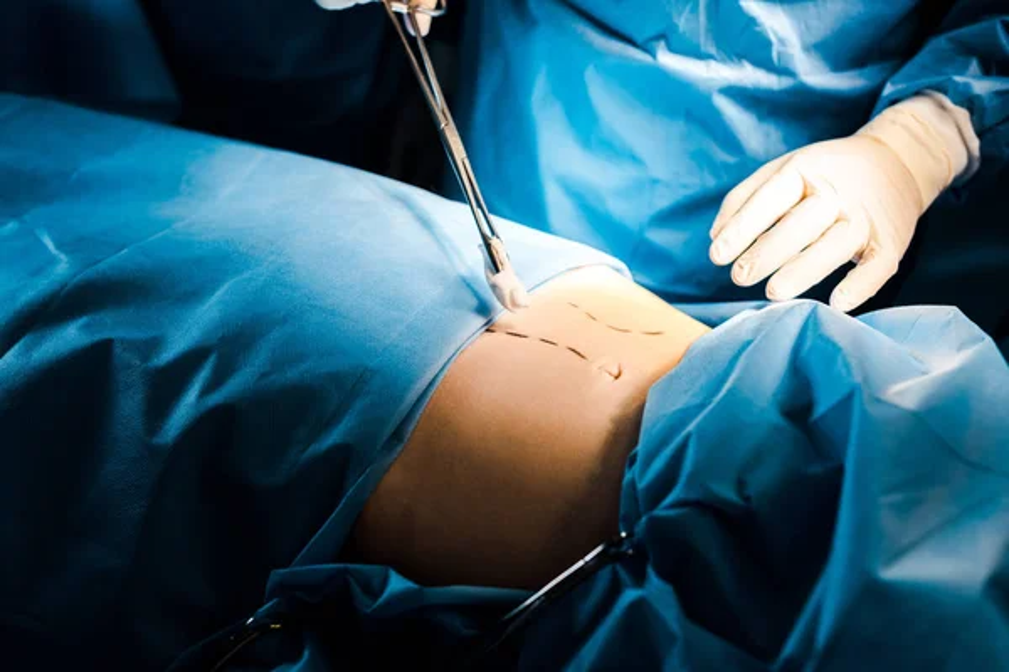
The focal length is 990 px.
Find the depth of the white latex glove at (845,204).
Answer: It's 74.5 centimetres away.
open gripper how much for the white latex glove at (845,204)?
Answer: Best guess: 11.6 centimetres.
